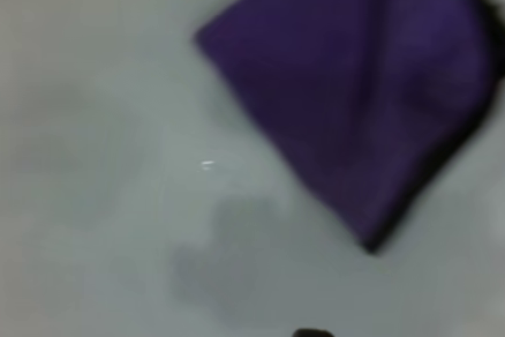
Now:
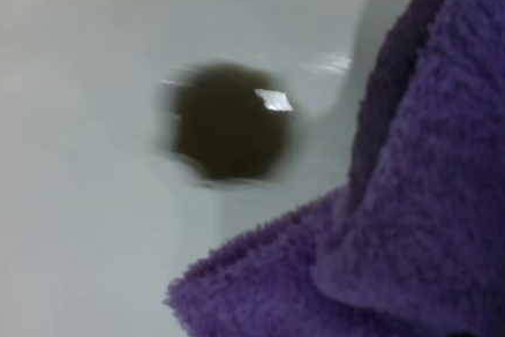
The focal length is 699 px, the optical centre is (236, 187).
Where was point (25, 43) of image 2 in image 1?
out of view
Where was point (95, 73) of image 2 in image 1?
out of view
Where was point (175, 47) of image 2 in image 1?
out of view
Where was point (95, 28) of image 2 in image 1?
out of view
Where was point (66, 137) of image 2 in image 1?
out of view
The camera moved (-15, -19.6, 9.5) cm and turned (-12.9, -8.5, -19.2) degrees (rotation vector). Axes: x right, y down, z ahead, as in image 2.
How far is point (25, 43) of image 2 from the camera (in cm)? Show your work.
In image 1: out of view, so can't triangulate
Depth: about 20.1 cm
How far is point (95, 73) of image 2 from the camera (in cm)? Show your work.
In image 1: out of view, so can't triangulate
Depth: about 20.1 cm
